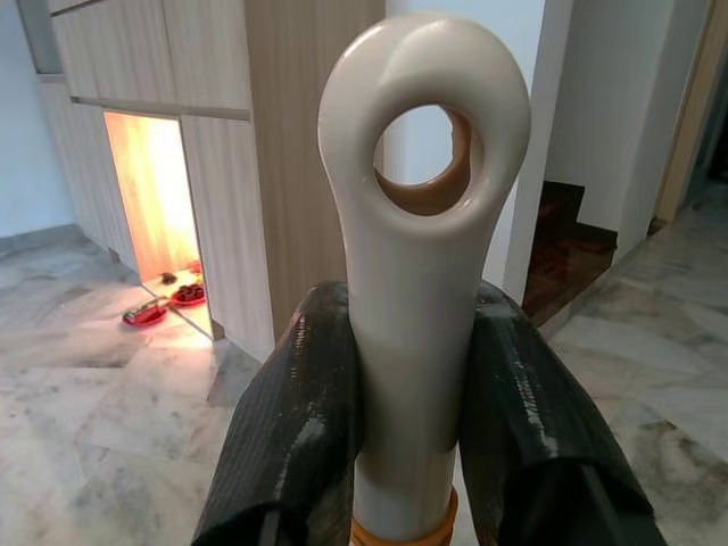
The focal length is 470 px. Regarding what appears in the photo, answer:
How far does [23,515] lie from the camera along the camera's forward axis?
37.14 inches

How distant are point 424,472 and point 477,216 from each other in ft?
0.156

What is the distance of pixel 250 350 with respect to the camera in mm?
1399

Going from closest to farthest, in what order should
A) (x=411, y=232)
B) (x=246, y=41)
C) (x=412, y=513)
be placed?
(x=411, y=232) < (x=412, y=513) < (x=246, y=41)

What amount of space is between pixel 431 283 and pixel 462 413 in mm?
29

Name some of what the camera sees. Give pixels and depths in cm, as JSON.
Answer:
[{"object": "broom handle", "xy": [420, 261], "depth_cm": 6.3}]

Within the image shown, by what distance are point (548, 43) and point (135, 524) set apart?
4.388 ft

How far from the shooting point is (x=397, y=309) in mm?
66

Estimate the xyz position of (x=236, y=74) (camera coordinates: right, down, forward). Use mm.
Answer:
(-298, -440, 1021)

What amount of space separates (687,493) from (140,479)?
3.974 feet

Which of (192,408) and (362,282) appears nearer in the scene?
(362,282)

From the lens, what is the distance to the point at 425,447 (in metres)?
0.079

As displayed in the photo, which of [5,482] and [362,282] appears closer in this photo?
[362,282]

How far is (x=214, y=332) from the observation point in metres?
1.505

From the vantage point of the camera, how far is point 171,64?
47.35 inches

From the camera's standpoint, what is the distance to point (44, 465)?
3.450ft

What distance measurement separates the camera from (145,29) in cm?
125.1

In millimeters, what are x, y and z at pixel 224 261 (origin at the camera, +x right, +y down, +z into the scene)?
(-413, -30, 1310)
